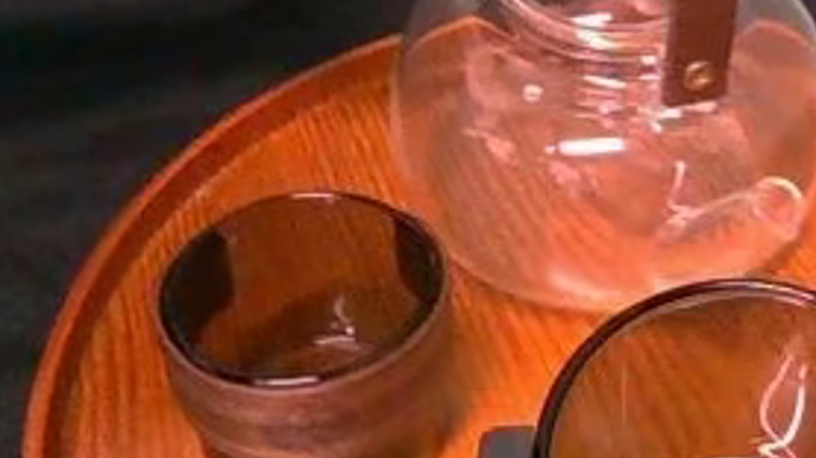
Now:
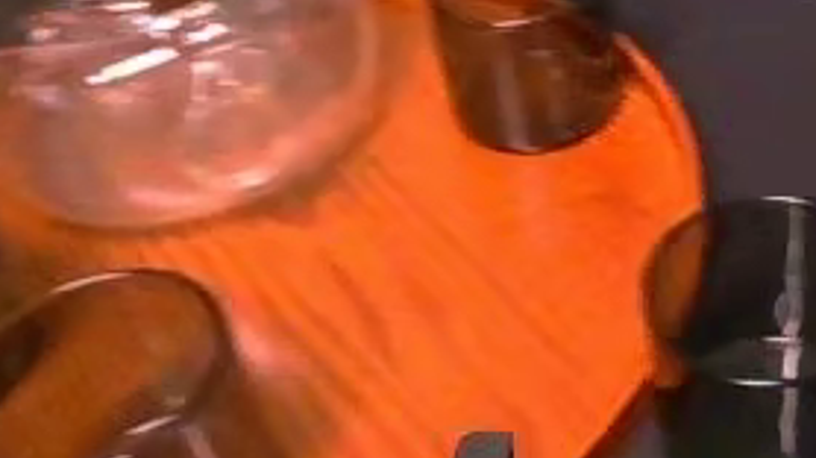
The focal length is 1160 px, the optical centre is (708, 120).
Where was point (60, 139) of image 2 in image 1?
[515, 205]
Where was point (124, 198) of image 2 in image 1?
[560, 279]
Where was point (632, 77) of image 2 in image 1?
out of view
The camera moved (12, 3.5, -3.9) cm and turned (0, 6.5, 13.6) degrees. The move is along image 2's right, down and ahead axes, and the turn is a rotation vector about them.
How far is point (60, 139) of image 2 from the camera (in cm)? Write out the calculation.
Match in image 1: (515, 205)
Lens distortion: small
Without the rotation = (515, 205) rotated by (0, -6.5, -13.6) degrees = (404, 267)
Parallax in x = 404 - 60 = 344 px
Pixels from centre = 404 - 708 = -304 px
Depth = (focal length * move right - pixels from centre * move ahead) / parallax = (1160 * 12 - (-304) * (-3.9)) / 344 = (13920 - 1185.6) / 344 = 12734.4 / 344 = 37.0 cm
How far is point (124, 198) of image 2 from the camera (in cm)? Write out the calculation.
Match in image 1: (560, 279)
Lens distortion: small
Without the rotation = (560, 279) rotated by (0, -6.5, -13.6) degrees = (468, 329)
Parallax in x = 468 - 124 = 344 px
Pixels from centre = 468 - 708 = -240 px
Depth = (focal length * move right - pixels from centre * move ahead) / parallax = (1160 * 12 - (-240) * (-3.9)) / 344 = (13920 - 936) / 344 = 12984 / 344 = 37.7 cm
